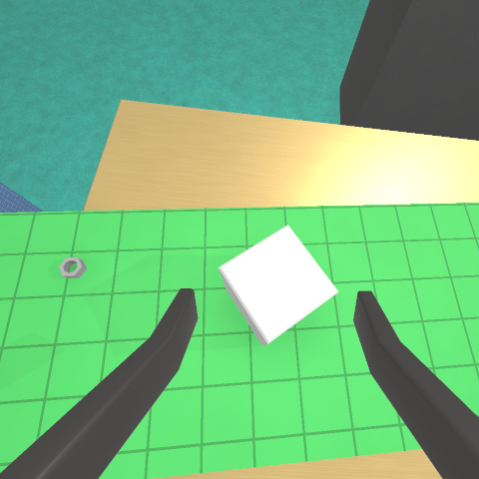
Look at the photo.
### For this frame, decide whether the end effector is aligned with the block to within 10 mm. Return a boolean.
false

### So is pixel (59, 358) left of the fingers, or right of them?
left

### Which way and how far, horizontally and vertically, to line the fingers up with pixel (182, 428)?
left by 70 mm and down by 137 mm

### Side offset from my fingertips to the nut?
left by 180 mm

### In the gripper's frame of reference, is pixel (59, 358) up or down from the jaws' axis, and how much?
down by 98 mm

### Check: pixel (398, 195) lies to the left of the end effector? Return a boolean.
false

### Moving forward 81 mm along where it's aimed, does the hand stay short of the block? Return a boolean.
false

